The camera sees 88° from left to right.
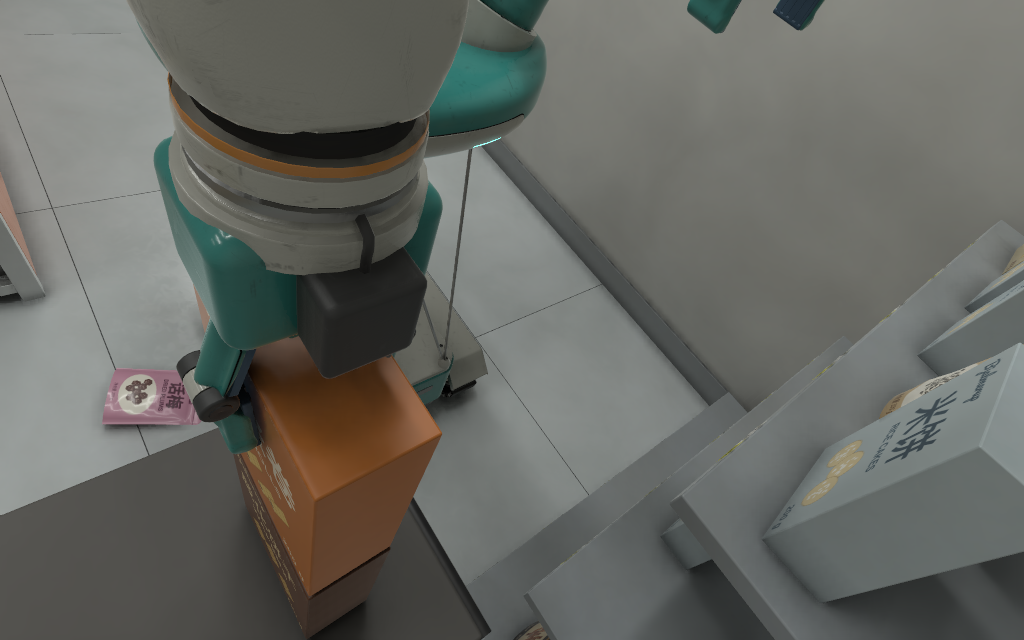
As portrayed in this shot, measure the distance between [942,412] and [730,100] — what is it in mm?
1147

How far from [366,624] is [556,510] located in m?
0.873

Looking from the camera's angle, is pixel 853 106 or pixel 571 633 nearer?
pixel 571 633

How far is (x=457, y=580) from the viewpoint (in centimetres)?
50.3

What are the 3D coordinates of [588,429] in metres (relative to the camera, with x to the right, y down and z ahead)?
(0.209, 0.298, 1.443)

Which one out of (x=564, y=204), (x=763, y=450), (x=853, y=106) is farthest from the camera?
(x=564, y=204)

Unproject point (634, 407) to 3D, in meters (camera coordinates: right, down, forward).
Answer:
(0.356, 0.254, 1.537)

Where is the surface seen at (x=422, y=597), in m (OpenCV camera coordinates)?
(-0.082, 0.254, 0.484)

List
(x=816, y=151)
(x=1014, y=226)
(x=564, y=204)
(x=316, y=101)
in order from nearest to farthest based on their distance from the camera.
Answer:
1. (x=316, y=101)
2. (x=1014, y=226)
3. (x=816, y=151)
4. (x=564, y=204)

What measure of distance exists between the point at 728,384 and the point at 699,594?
36.53 inches

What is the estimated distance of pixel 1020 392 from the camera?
1.008ft

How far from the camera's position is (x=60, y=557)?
16.65 inches

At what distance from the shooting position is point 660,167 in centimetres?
150.0

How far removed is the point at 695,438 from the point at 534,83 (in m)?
0.986

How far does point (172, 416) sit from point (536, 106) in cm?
140.0

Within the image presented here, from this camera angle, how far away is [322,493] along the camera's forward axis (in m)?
0.188

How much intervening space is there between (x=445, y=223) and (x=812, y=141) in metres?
1.064

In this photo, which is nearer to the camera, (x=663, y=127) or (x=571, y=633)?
(x=571, y=633)

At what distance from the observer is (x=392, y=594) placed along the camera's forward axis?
47.8cm

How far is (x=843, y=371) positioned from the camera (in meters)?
0.543

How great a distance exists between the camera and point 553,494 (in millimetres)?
1299

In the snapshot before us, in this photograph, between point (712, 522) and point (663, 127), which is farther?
point (663, 127)

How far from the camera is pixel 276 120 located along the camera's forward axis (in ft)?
0.367
